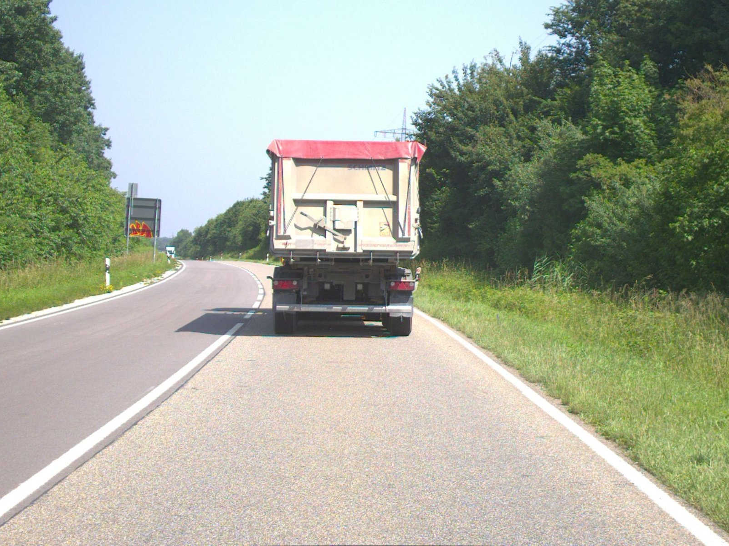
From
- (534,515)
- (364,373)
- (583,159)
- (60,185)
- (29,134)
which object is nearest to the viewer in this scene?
(534,515)

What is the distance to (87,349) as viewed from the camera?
22359 mm

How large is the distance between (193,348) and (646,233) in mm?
17408

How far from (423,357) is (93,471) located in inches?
472

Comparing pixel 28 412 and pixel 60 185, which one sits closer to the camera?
pixel 28 412

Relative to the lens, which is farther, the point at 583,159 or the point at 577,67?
the point at 577,67

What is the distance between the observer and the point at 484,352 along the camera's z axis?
926 inches

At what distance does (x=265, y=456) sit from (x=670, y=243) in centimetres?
2455

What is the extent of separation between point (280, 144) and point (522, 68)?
4204cm

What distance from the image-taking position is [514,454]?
1194 centimetres

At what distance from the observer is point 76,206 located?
68.7 metres

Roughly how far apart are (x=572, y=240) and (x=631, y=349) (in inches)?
1034

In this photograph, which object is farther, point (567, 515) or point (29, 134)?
point (29, 134)

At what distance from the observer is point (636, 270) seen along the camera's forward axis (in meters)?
39.9

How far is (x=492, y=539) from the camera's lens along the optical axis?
8.32m

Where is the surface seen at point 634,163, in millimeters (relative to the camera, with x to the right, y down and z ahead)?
(7599, -3062, 43939)

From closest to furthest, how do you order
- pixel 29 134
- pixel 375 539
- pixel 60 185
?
pixel 375 539 → pixel 29 134 → pixel 60 185

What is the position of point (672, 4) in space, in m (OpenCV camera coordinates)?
(10.66, -9.26, 54.00)

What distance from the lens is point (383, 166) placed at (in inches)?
1031

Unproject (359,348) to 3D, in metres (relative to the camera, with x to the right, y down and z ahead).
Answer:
(-0.08, 1.16, 24.20)

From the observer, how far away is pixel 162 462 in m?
11.0

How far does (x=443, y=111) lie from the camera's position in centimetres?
6622

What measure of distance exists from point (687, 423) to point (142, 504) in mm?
6121
